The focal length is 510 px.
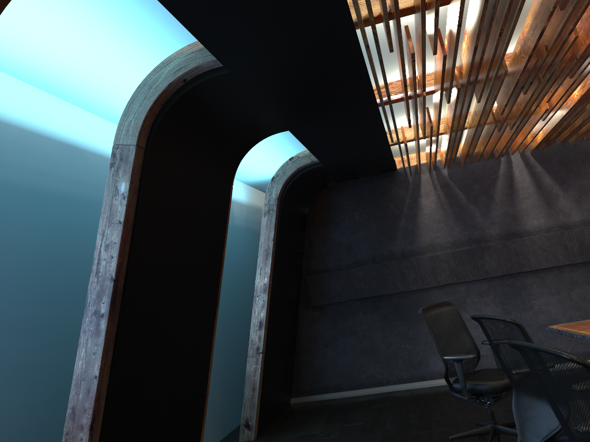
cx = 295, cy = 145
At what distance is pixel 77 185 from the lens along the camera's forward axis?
4.52 metres

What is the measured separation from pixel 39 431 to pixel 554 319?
20.5ft

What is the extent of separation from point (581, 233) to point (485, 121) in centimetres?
298

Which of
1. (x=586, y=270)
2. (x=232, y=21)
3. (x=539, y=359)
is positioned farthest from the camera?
(x=586, y=270)

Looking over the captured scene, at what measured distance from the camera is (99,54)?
12.9 ft

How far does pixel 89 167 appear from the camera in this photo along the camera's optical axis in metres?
4.74

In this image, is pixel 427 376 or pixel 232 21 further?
pixel 427 376

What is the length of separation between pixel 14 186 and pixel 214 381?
3.77m

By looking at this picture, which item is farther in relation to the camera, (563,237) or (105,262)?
(563,237)

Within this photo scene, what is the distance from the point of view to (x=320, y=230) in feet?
25.8

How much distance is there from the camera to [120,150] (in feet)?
10.9

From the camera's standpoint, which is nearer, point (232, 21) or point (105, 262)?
point (232, 21)

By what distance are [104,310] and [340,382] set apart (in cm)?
518

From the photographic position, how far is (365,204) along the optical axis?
7790 millimetres

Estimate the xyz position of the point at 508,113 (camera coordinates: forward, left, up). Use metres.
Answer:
(5.07, -2.14, 0.32)

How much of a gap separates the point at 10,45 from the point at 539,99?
458 centimetres

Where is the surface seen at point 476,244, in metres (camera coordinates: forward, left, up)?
(7.27, -2.61, -1.43)

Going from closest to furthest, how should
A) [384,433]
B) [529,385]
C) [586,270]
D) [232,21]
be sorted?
[232,21]
[529,385]
[384,433]
[586,270]

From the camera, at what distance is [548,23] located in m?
3.18

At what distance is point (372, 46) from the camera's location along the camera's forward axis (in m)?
4.58

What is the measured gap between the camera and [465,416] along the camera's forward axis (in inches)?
212

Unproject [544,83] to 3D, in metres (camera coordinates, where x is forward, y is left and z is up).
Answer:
(4.36, -2.16, 0.53)

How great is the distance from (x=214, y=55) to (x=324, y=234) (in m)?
5.19
